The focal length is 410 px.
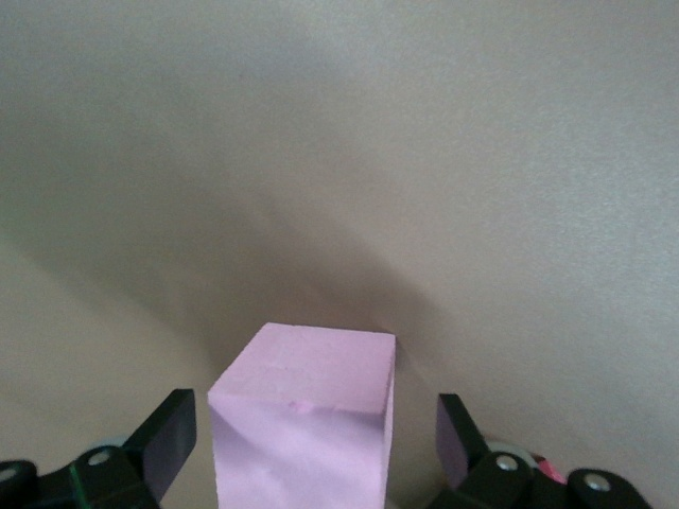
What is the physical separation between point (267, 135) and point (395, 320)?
9.8 centimetres

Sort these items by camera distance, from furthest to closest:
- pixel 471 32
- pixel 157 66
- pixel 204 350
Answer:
pixel 204 350 > pixel 157 66 > pixel 471 32

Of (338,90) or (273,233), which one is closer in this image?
(338,90)

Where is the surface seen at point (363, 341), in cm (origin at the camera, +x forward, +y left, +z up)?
(17.8, -0.9, -3.6)

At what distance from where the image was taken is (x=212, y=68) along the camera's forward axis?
0.556ft

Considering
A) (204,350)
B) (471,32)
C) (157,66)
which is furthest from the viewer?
(204,350)

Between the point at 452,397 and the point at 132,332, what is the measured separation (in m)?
0.162

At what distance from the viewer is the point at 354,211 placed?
0.175 m

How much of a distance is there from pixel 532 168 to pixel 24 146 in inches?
8.97

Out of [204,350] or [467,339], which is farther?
[204,350]

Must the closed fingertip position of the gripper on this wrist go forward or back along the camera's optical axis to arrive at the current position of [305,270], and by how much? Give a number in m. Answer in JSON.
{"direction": "forward", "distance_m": 0.021}

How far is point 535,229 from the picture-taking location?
0.164m

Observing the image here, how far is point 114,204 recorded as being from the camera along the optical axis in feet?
0.635

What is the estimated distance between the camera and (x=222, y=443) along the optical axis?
0.144 m

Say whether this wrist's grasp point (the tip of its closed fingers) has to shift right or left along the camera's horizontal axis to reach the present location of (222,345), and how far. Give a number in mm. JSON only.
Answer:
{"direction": "left", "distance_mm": 49}

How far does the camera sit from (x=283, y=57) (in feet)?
0.536

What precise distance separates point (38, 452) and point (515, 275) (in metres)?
0.287

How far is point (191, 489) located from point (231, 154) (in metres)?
0.188

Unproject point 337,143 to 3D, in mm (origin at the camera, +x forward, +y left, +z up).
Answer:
(169, 2, 47)

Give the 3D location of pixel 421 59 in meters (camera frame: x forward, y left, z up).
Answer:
(0.155, -0.030, 0.076)

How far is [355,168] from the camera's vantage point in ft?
0.558

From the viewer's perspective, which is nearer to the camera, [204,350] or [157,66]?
[157,66]

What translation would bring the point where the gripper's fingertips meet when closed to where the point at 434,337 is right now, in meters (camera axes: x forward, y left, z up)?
(0.019, -0.051, 0.027)

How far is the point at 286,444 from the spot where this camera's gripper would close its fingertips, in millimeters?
26

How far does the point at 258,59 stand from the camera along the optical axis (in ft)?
0.542

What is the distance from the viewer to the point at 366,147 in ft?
0.548

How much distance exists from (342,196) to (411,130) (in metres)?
0.038
